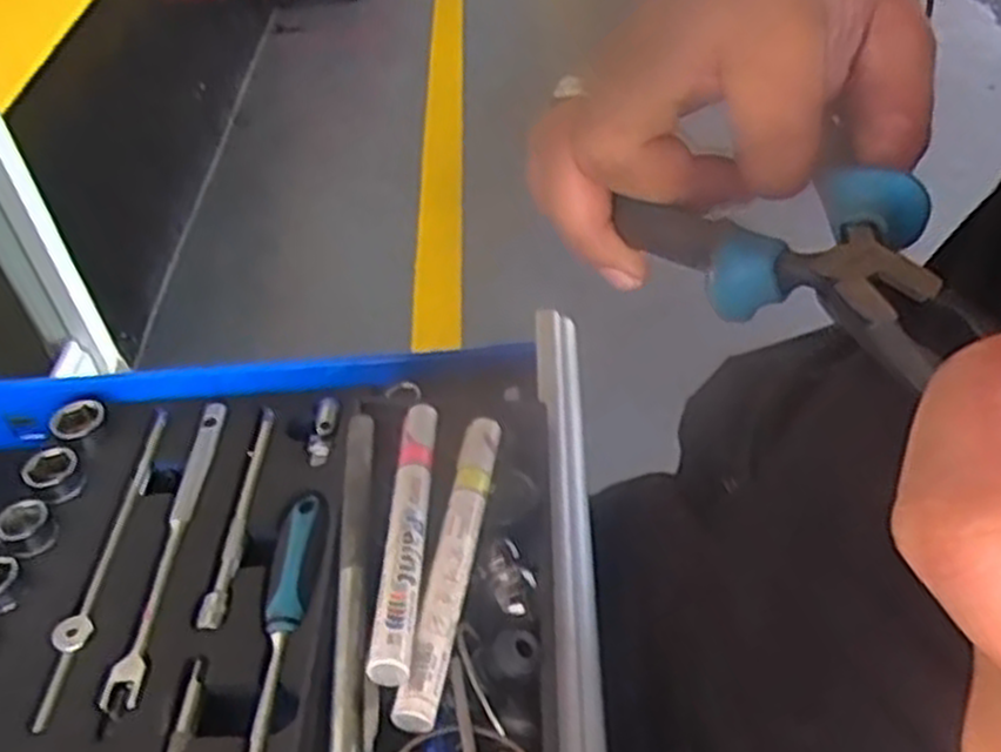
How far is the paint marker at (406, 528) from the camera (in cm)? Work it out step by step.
Opposite edges: (426, 404), (384, 686)
True span across the view ≈ 11.6 cm
Span in the image = sqrt((426 - 384)^2 + (686 - 404)^2) = 285 px
Focal length ≈ 940 px
Distance = focal length * true span / span in the image = 940 * 11.6 / 285 = 38.3 cm
